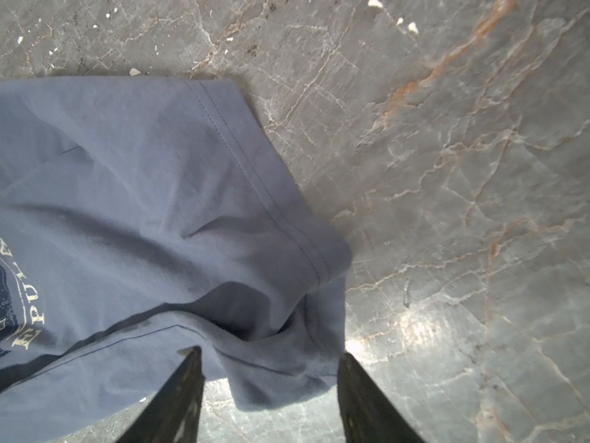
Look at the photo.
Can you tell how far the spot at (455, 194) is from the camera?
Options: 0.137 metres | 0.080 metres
0.137 metres
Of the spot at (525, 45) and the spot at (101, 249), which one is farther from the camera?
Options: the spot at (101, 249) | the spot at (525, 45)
the spot at (101, 249)
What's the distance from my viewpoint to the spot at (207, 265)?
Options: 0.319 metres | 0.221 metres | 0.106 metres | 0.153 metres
0.153 metres
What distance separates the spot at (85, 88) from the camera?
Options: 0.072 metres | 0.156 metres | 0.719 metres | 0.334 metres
0.156 metres
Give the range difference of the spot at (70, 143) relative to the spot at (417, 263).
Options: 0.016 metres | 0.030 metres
0.030 metres
